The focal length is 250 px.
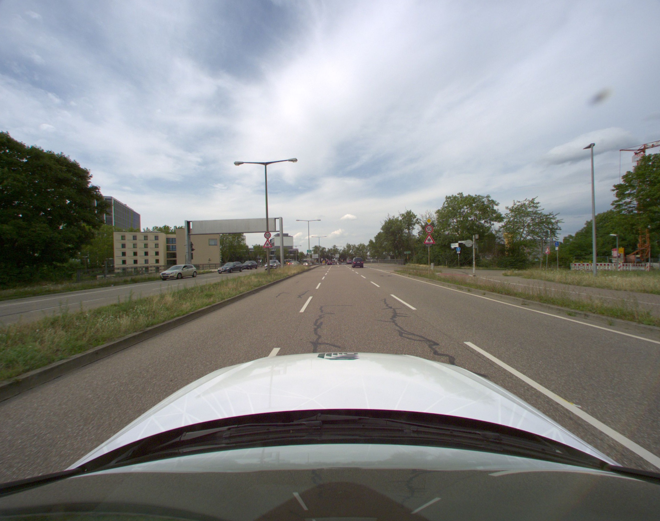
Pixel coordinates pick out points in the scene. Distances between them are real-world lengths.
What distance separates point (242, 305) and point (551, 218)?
3905 centimetres

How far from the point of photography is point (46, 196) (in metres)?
20.0

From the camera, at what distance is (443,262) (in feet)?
117

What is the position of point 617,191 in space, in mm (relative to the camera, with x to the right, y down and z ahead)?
(29288, -6948, 25582)

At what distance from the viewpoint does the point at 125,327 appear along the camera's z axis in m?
4.88

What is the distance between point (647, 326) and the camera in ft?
16.2

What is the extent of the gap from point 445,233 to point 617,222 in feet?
61.6

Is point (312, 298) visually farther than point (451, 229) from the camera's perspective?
No

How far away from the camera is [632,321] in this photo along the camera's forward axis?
5.17 metres

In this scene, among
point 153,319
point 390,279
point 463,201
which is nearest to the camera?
point 153,319

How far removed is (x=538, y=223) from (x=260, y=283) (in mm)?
34650

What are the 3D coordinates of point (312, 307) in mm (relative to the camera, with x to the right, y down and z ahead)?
(-689, 1523, 7778)

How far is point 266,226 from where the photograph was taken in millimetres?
31938

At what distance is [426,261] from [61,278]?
41925mm

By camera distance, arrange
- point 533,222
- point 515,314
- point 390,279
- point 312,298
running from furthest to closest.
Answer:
point 533,222 > point 390,279 > point 312,298 > point 515,314

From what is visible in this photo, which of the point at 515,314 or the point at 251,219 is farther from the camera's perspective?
the point at 251,219

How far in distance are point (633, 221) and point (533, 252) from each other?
32.0ft

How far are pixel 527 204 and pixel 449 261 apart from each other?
11.6 m

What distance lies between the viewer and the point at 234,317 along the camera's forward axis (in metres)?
6.79

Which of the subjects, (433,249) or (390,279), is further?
(433,249)

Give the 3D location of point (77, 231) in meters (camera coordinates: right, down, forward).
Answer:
(-22.41, -2.35, 21.54)

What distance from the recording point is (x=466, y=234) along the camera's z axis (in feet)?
107

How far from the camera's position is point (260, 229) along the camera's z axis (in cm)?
3193
